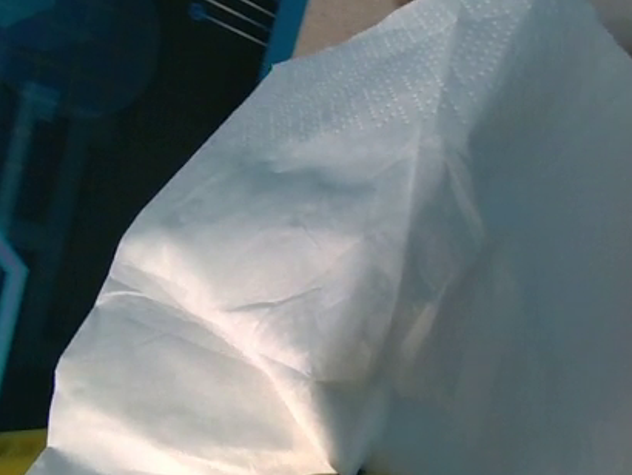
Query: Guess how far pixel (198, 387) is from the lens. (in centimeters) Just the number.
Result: 11.2
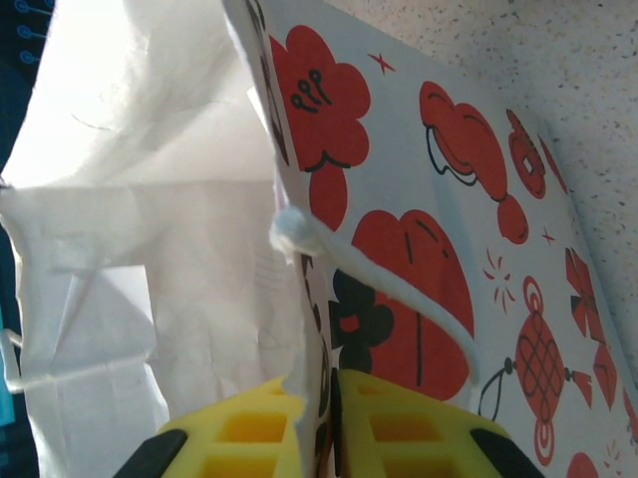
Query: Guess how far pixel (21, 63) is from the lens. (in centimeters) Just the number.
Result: 60.3
